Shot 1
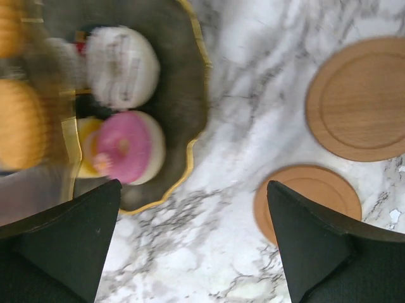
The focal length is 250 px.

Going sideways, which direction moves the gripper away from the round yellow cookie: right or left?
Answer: right
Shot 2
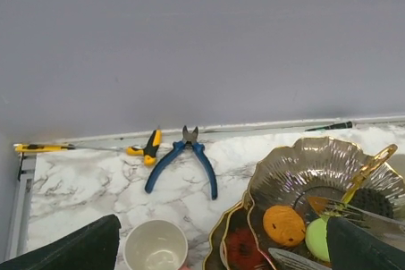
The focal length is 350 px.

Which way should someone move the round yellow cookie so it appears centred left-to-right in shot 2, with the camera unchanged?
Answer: left
